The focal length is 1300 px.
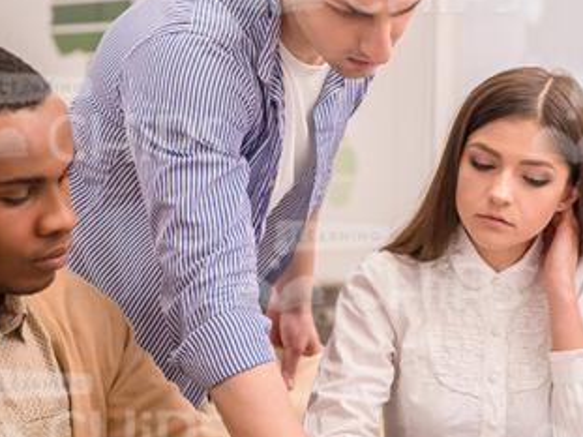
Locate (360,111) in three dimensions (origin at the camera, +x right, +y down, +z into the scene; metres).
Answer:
(0.16, -0.25, 3.06)

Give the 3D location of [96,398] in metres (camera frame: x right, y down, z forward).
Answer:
(-0.21, 0.20, 1.44)

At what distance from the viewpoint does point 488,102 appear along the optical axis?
1844mm

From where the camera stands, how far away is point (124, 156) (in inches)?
66.2

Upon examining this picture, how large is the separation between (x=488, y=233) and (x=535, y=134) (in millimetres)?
156

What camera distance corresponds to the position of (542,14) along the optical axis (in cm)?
304

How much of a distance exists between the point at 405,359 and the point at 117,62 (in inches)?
21.9

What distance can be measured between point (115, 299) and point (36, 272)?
0.41 metres

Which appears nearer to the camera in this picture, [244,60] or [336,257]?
[244,60]

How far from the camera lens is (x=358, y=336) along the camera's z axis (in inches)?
69.4

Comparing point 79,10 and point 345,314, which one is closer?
point 345,314

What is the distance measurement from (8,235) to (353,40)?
501 millimetres

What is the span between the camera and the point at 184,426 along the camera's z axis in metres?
1.47

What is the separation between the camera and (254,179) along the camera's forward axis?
1731 millimetres

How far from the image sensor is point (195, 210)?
4.68 feet

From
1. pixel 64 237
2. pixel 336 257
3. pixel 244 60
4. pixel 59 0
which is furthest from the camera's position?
pixel 336 257

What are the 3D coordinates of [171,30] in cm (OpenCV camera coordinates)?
(-14, -22, 154)

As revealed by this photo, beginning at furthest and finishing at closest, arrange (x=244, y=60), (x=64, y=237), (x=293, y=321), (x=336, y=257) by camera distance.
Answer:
(x=336, y=257)
(x=293, y=321)
(x=244, y=60)
(x=64, y=237)

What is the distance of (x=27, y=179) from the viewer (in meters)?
1.34

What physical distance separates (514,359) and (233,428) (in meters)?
0.58

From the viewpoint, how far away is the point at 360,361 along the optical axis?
5.73 feet

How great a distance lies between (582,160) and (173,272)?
2.28 ft

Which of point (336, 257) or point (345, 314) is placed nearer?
point (345, 314)
